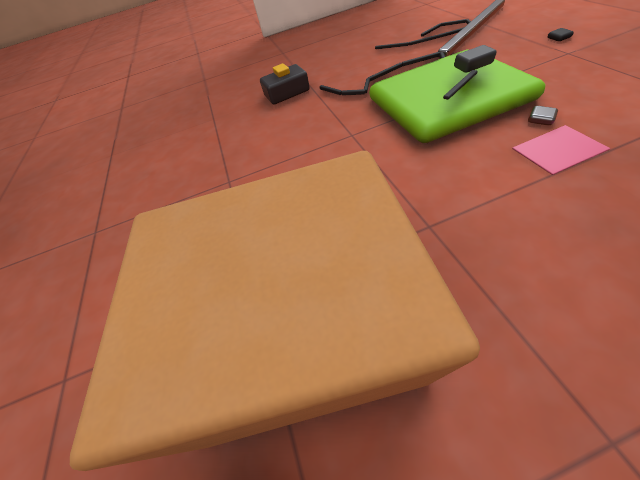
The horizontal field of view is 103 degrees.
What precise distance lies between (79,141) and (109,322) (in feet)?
3.372

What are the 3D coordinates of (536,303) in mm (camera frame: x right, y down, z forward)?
(319, 94, 378)

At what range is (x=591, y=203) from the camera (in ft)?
1.495

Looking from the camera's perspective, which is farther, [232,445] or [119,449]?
[232,445]

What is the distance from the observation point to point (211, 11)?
1.655m

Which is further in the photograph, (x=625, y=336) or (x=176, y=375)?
(x=625, y=336)

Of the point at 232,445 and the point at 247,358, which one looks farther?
the point at 232,445

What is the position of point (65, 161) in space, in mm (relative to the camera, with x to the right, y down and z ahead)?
(-838, -259, 846)

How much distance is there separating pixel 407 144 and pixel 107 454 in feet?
2.260

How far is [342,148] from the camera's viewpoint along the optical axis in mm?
654

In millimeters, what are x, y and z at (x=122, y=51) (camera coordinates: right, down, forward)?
(-1126, -1074, 1463)

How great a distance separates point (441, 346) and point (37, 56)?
2.820 metres

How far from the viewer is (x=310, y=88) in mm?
861

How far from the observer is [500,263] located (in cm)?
42.1

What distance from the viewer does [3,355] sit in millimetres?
472

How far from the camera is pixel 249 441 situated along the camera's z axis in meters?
0.339

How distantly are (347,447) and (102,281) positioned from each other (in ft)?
1.830

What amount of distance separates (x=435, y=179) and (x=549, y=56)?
610 millimetres

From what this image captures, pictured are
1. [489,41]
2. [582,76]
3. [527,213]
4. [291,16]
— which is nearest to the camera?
[527,213]

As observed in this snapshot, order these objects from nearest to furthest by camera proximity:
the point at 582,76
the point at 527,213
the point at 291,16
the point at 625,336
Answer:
the point at 625,336 → the point at 527,213 → the point at 582,76 → the point at 291,16

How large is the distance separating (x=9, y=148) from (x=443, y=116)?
1507 mm

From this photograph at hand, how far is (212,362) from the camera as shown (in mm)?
207

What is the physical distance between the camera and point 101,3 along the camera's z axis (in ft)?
6.754
